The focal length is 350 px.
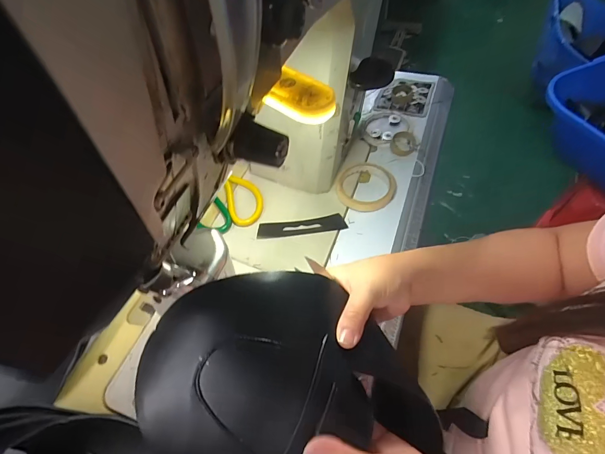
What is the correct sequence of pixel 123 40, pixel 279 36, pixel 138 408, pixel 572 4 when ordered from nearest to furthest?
pixel 123 40
pixel 279 36
pixel 138 408
pixel 572 4

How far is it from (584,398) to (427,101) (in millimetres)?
551

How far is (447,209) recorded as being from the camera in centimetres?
144.6

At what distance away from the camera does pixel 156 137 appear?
0.131m

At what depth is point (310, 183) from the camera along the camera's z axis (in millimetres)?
529

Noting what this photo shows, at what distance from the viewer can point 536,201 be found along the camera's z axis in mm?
1377

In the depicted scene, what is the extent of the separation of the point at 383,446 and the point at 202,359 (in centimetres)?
15.3

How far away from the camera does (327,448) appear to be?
22.1 cm

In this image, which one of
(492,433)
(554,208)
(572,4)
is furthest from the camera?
(572,4)

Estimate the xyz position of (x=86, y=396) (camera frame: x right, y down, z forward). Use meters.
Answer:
(-0.241, 0.189, 0.386)

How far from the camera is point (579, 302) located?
26.6cm

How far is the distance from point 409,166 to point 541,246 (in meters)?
0.242

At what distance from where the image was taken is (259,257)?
0.481 m

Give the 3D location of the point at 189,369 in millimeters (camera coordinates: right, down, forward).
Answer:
(-83, 105, 254)

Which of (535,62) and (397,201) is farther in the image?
(535,62)

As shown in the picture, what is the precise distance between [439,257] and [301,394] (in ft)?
0.603

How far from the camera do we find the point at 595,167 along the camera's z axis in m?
0.938

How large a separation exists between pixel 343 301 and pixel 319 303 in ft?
0.073

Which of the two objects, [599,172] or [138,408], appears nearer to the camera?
[138,408]

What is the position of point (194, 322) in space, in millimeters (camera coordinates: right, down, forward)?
(-81, 72, 261)

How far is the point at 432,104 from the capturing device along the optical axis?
648 mm

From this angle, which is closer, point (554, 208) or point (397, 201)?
point (397, 201)

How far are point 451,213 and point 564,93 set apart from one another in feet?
2.373
